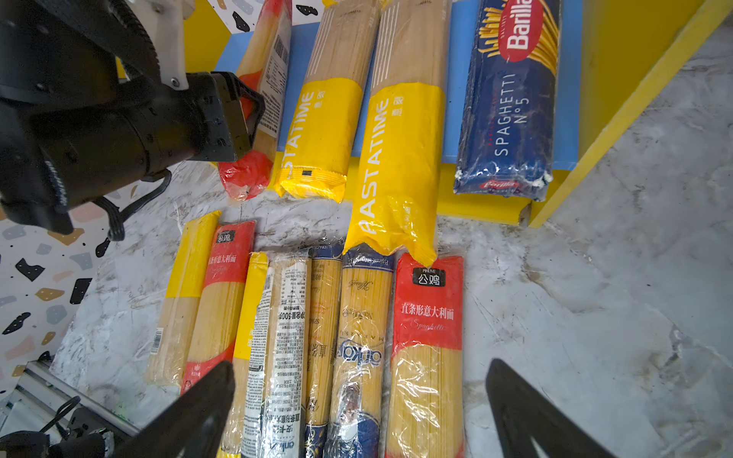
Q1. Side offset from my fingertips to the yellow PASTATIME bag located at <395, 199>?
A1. Looks like 3.1 cm right.

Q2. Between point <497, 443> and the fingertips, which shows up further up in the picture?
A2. In the picture, the fingertips appear further up.

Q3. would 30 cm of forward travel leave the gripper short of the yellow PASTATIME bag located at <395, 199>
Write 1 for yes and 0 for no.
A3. 0

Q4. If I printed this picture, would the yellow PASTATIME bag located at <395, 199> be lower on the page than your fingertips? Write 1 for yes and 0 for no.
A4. 0.

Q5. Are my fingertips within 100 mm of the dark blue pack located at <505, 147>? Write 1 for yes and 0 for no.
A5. 0

